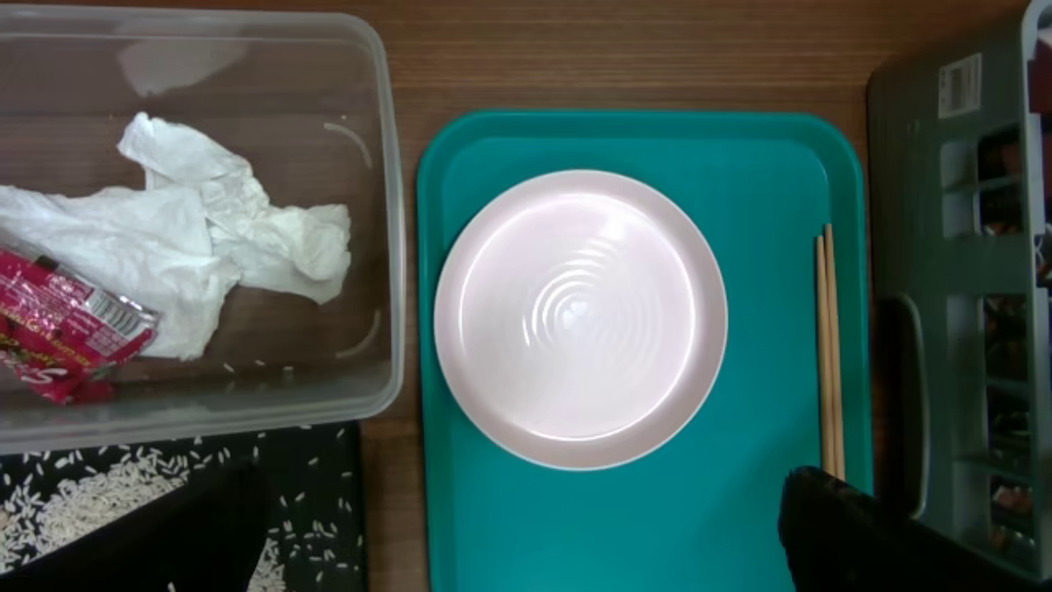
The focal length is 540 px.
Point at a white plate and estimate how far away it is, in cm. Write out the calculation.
Location: (582, 298)
Edges: (580, 171), (580, 469)
Size in pixels = 469 - 171 = 298 px
Real size ≈ 18.7 cm
Depth = focal length × real size / size in pixels = 540 × 18.7 / 298 = 33.9 cm
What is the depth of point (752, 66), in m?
0.376
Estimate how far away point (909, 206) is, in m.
0.359
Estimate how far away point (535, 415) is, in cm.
34.2
